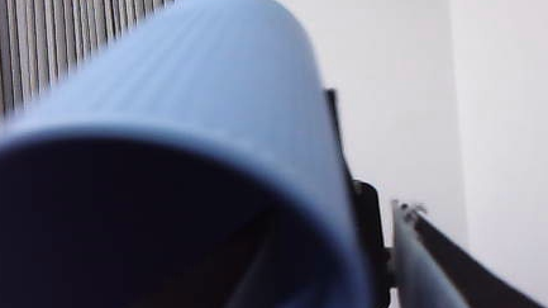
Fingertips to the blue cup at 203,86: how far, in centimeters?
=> about 4.6cm
